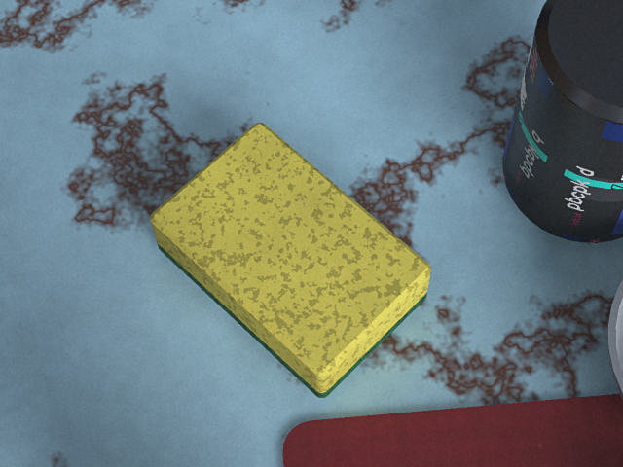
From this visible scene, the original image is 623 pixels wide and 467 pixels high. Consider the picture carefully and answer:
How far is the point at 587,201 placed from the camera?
20.33 inches

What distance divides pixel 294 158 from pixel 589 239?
134 millimetres

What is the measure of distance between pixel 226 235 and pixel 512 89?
0.530ft

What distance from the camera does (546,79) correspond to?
0.470m

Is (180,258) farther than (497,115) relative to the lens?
No

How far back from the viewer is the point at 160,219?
52.8 cm

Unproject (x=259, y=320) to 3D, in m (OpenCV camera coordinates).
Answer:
(-0.021, 0.036, 0.509)

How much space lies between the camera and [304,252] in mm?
520

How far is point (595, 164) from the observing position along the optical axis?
48.9cm

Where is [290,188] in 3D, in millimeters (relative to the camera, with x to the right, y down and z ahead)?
(-9, -19, 534)

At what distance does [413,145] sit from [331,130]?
1.52 inches

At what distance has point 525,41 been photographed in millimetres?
601

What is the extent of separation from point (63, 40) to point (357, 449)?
0.248m

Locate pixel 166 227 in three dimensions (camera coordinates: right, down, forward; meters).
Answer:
(-0.061, -0.003, 0.526)

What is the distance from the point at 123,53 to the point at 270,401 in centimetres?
19.0

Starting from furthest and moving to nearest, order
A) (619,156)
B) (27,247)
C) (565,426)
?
1. (27,247)
2. (565,426)
3. (619,156)

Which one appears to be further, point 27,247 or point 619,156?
point 27,247

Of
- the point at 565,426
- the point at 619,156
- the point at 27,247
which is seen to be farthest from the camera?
the point at 27,247

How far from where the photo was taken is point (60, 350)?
1.759 ft

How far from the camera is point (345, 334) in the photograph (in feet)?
1.655

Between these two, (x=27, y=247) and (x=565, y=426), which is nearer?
(x=565, y=426)

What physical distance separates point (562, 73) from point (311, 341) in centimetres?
14.5

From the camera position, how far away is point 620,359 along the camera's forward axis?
504 millimetres
